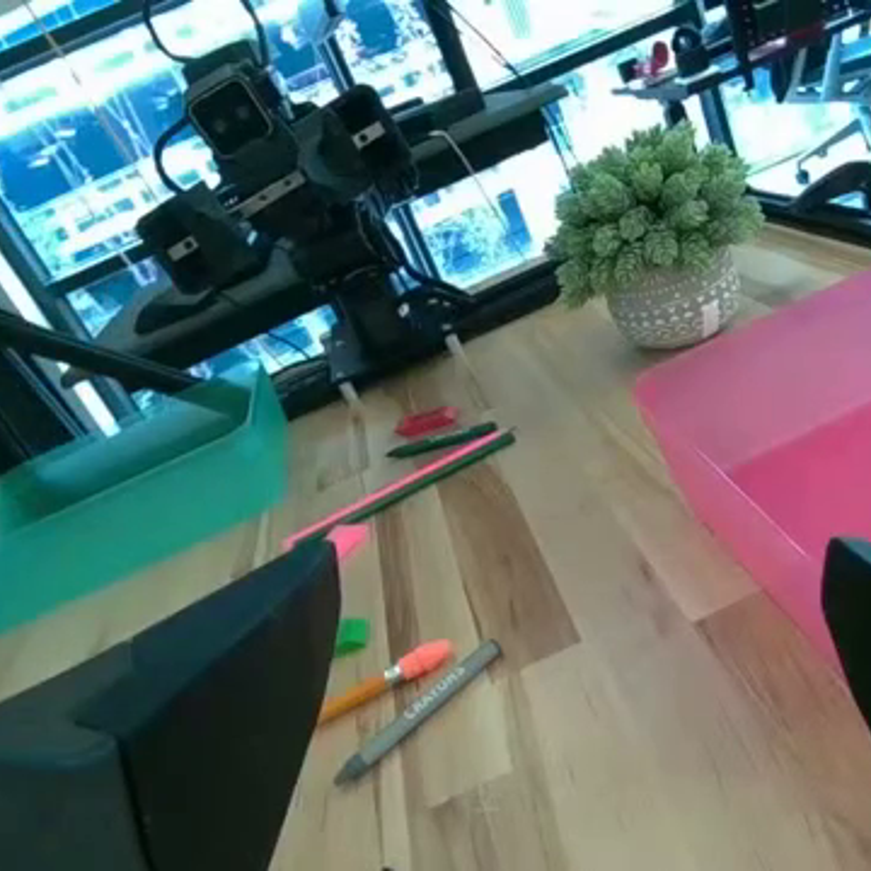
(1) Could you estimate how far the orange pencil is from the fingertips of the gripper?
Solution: 26.8 cm.
